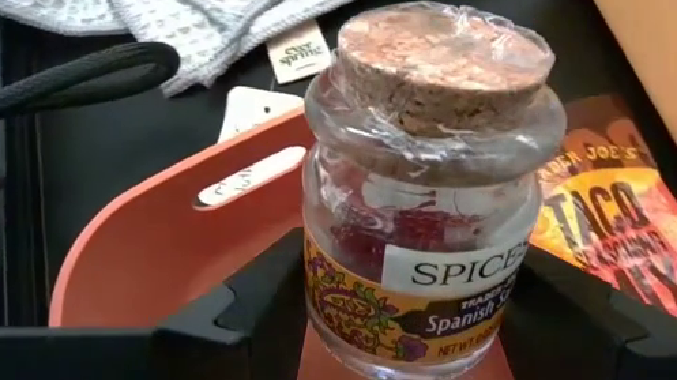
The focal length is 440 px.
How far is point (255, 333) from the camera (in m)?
0.06
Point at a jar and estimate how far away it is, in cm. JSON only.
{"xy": [437, 117], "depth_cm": 6.2}
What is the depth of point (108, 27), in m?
0.19
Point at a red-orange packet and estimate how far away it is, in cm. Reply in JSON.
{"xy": [612, 226], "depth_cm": 15.5}
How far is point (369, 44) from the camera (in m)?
0.07
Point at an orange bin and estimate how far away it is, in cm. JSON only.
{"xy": [161, 247], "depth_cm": 12.9}
